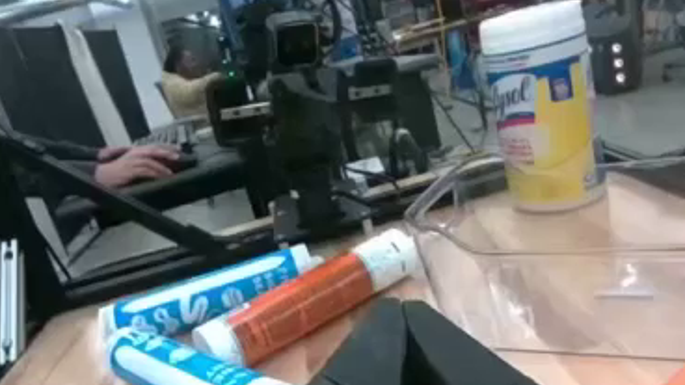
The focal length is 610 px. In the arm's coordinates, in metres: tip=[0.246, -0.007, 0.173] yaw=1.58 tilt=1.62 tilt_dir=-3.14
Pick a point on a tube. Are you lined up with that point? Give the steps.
Tube: at (242, 335)
Spot straight below the gripper: below the picture
Gap right in the picture ≈ -0.134 m
Gap up in the picture ≈ 0.345 m
Picture right, in the arm's axes = (cos(yaw), sin(yaw)) = (cos(1.58), sin(1.58)) = (-0.009, 1.000)
Picture up, in the arm's axes = (-sin(yaw), cos(yaw)) = (-1.000, -0.009)
Move = gap right × picture right + gap up × picture up = -0.134 × (-0.009, 1.000) + 0.345 × (-1.000, -0.009) = (-0.344, -0.137) m
Target = tip + move = (0.246, -0.007) + (-0.344, -0.137) = (-0.098, -0.144) m
Distance to move = √((-0.344)² + (-0.137)²) = 0.370 m
Lined up (within 0.02 m)? 0.370 ≥ 0.02, so no
